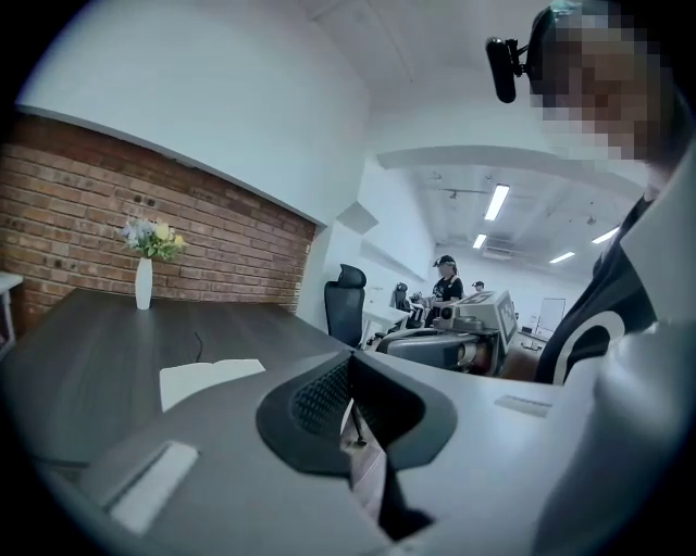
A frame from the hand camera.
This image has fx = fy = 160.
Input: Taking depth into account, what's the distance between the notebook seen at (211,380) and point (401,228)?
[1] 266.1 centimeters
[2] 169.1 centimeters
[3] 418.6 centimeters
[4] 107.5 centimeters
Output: 1
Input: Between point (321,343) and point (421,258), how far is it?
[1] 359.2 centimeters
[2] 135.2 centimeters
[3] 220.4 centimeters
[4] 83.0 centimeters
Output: 1
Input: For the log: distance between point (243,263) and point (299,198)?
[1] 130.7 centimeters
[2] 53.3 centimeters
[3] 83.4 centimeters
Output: 2
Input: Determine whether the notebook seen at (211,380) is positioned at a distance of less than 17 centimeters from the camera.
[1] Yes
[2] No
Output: 2
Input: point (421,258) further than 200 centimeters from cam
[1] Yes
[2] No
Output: 1
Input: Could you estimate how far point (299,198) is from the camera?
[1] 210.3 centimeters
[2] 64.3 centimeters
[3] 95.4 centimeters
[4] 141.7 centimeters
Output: 3
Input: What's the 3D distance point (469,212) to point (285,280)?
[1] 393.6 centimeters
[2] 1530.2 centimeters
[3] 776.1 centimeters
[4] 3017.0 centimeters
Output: 1
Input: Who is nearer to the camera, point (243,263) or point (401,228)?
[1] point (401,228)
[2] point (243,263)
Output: 2
